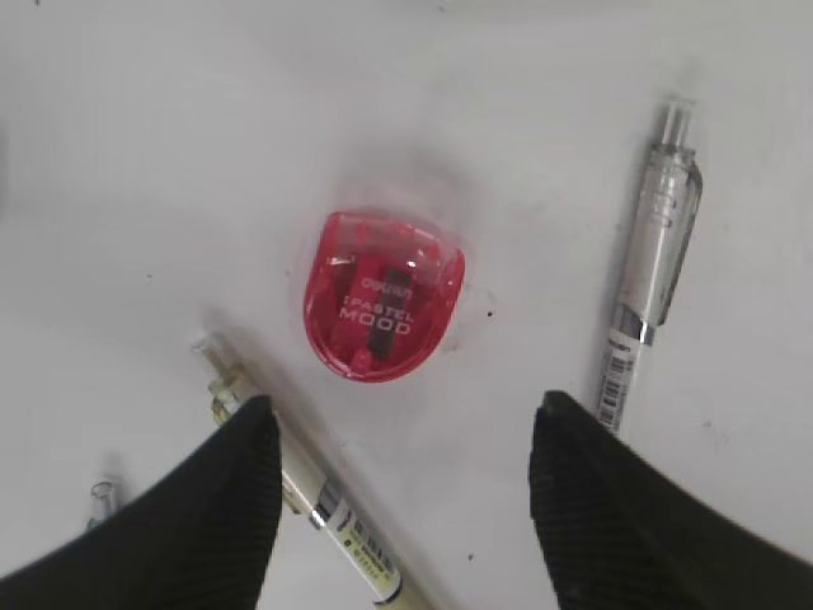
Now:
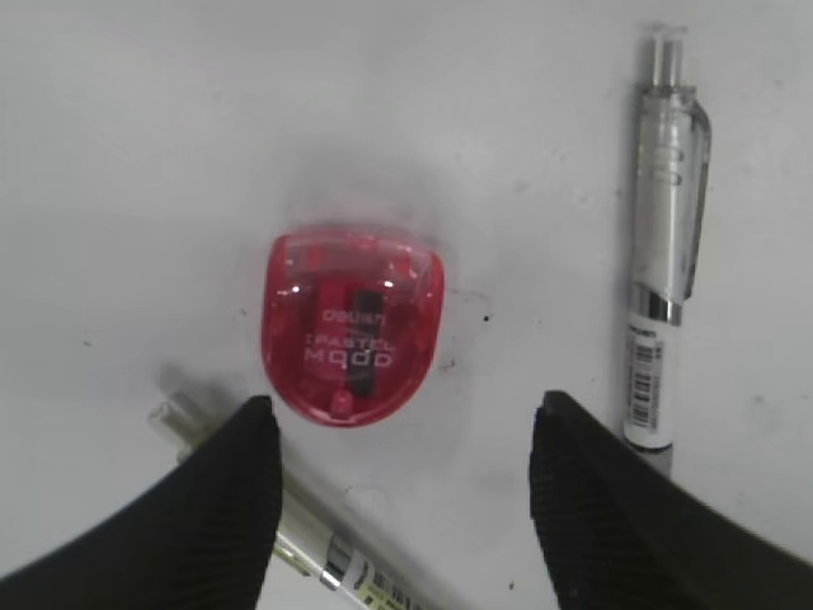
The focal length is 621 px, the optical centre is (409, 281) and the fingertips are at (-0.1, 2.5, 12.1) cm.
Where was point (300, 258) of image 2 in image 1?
[349, 232]
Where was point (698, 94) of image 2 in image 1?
[696, 157]
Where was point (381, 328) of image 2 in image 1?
[407, 301]
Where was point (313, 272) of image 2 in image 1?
[357, 245]
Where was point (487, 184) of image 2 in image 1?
[510, 200]
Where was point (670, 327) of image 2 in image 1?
[642, 345]
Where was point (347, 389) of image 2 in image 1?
[368, 348]
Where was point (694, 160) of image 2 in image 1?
[684, 210]
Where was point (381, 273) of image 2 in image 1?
[412, 257]
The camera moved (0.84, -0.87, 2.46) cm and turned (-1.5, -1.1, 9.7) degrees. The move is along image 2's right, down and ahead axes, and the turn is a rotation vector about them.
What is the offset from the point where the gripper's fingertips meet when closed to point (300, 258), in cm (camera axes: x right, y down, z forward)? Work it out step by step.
Same point in image 1: (349, 232)
Lens distortion: small
With the camera's turn undone = (349, 232) rotated by (1.5, 1.1, -9.7) degrees = (352, 226)
Shift in x = 352 - 300 = 52 px
Pixels from centre = 352 - 409 = -57 px
Depth = (focal length · move right - pixels from centre · move ahead) / shift = (621 · 0.84 - (-57) · 2.46) / 52 = (521.64 - (-140.22)) / 52 = 661.86 / 52 = 12.7 cm
Right of the camera = (x - centre x) · depth / focal length = (300 - 409) · 12.7 / 621 = -2.2 cm
Down from the camera = (y - centre y) · depth / focal length = (258 - 281) · 12.7 / 621 = -0.5 cm
From the fingertips = (right, down, depth) - fingertips = (-2.2, -0.5, 12.7) - (-0.1, 2.5, 12.1) = (-2.1, -3.0, 0.6) cm
Between the fingers? no
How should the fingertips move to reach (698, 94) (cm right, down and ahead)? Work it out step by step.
Same point in image 1: (696, 157)
Lens distortion: small, but the point shifts too little to triangulate reliably
Estimated depth ≈ 13.4 cm
Right of the camera = (x - centre x) · depth / focal length = (698 - 409) · 13.4 / 621 = 6.2 cm
Down from the camera = (y - centre y) · depth / focal length = (94 - 281) · 13.4 / 621 = -4.0 cm
From the fingertips = (right, down, depth) - fingertips = (6.2, -4.0, 13.4) - (-0.1, 2.5, 12.1) = (6.3, -6.5, 1.3) cm
Between the fingers? no
